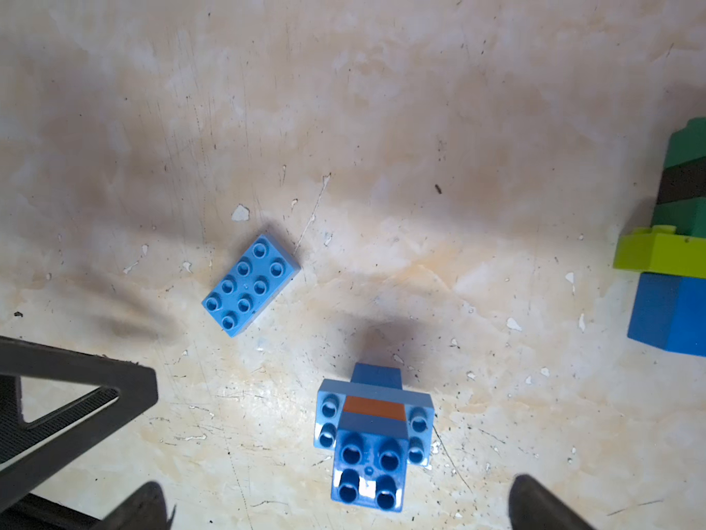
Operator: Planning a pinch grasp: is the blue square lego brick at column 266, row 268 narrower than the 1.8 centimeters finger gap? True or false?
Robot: False.
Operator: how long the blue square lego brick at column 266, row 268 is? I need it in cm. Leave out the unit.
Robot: 6.6
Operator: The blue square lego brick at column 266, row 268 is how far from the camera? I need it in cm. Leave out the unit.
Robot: 23.1
